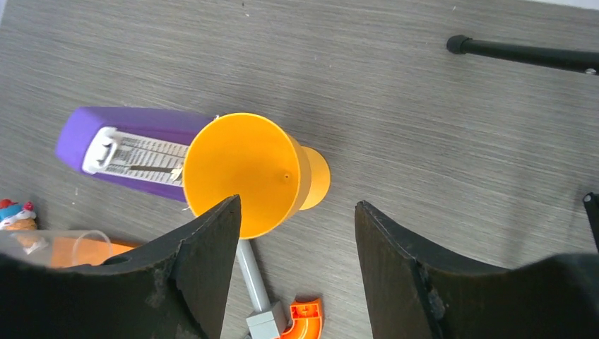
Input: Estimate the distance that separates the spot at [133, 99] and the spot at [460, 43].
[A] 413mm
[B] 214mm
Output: A
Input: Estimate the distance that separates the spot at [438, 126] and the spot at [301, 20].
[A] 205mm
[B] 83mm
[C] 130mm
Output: A
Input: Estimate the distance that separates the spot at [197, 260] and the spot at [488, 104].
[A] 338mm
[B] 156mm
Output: A
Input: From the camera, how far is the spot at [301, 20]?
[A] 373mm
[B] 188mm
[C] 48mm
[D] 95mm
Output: A
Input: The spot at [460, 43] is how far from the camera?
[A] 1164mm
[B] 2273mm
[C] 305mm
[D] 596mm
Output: C
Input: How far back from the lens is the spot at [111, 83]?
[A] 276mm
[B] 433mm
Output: B
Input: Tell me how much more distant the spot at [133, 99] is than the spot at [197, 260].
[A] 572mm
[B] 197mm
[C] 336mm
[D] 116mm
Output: C
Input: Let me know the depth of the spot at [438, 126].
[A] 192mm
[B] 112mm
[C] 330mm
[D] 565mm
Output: C
